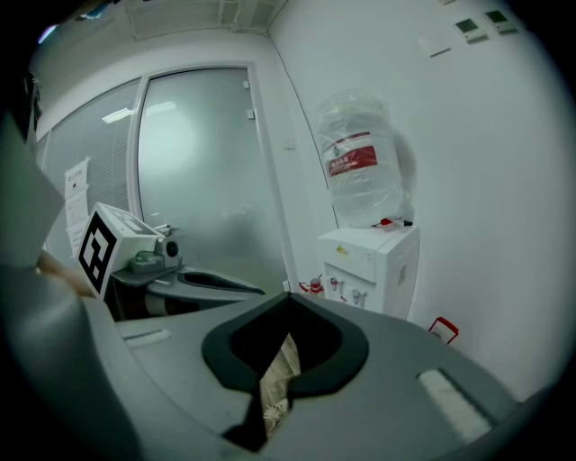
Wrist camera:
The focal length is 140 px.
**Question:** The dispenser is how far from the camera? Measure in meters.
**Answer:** 0.313

